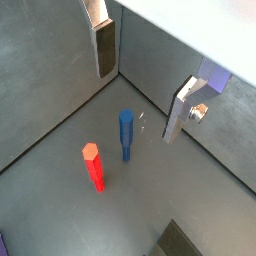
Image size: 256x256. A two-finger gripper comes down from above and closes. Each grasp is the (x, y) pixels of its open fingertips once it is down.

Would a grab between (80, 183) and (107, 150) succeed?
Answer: Yes

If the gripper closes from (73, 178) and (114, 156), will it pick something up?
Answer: Yes

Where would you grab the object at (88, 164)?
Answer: [[80, 172], [106, 159]]

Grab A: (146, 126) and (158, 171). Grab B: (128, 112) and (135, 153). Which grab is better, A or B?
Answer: B

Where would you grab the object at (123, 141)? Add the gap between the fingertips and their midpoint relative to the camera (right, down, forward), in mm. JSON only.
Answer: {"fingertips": [[113, 131], [139, 132]], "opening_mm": 44, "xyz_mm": [2, 4, 270]}

